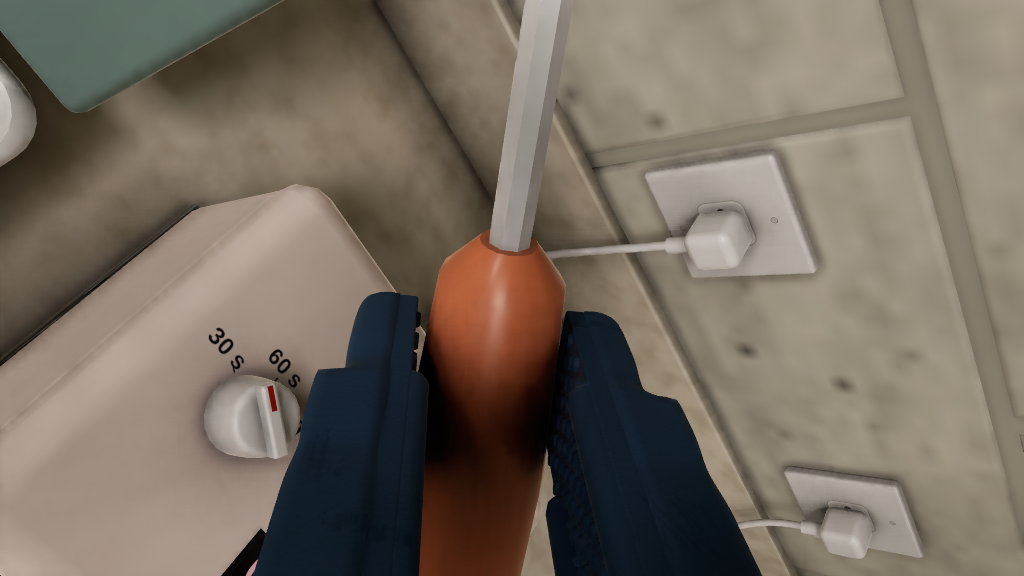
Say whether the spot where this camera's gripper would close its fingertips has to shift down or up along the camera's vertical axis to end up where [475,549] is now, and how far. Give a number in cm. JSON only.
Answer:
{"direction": "down", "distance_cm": 3.4}

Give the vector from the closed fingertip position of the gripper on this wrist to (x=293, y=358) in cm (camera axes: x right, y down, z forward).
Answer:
(-8.1, 1.3, 15.7)

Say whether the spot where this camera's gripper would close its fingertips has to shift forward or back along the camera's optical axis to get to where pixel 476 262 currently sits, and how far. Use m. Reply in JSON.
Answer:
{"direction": "back", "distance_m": 0.025}

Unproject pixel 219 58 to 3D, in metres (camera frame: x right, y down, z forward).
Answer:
(-0.157, -0.123, 0.419)

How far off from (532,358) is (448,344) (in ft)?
0.047

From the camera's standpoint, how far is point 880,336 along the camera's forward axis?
476mm

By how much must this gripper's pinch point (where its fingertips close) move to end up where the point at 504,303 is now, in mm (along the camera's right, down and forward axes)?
(4, -13, -28)

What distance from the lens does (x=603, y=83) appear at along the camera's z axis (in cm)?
46.0

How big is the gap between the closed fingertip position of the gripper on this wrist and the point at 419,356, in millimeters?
208

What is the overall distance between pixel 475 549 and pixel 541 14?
0.317 feet

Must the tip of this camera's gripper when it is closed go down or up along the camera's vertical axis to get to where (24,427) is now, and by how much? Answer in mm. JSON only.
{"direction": "down", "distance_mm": 29}

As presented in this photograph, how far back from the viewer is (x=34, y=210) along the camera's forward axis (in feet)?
1.160

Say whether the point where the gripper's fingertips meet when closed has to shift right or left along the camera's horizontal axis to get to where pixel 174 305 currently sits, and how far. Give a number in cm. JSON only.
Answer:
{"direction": "left", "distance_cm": 11.6}

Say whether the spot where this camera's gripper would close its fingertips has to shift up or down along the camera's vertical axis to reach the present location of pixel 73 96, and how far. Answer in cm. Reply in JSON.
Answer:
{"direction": "up", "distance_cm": 8.6}

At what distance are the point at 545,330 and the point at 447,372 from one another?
18 mm

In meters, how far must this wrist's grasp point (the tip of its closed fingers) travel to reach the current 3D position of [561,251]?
0.389

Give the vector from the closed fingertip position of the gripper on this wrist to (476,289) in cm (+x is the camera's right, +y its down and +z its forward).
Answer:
(0.0, -1.5, -2.7)

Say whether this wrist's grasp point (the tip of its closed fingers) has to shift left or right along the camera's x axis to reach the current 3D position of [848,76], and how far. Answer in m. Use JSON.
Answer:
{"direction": "right", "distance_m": 0.169}

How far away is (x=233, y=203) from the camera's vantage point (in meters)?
0.358

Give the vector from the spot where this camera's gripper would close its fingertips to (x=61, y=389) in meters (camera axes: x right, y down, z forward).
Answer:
(-0.144, 0.018, 0.106)
